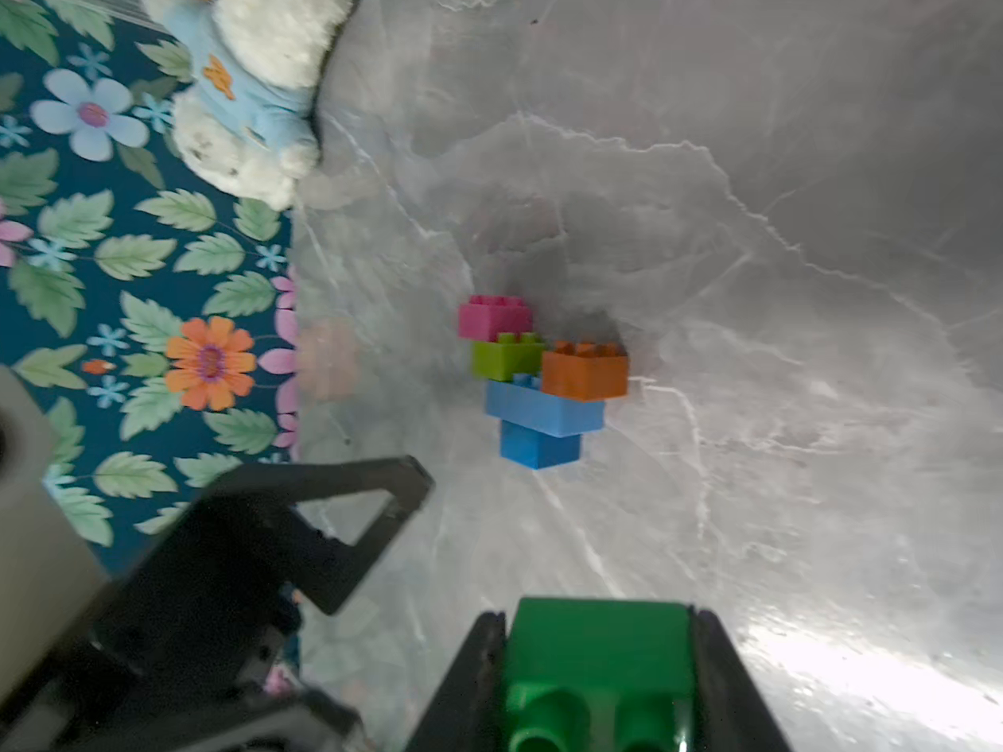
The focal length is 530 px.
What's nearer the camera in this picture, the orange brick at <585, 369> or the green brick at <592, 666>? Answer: The green brick
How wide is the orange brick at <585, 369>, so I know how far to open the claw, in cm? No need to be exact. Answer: 3 centimeters
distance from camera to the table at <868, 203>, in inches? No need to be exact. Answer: 8 inches
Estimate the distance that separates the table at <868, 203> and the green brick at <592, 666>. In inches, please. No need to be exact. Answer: 7 inches
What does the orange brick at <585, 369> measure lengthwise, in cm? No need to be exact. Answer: 4 centimeters
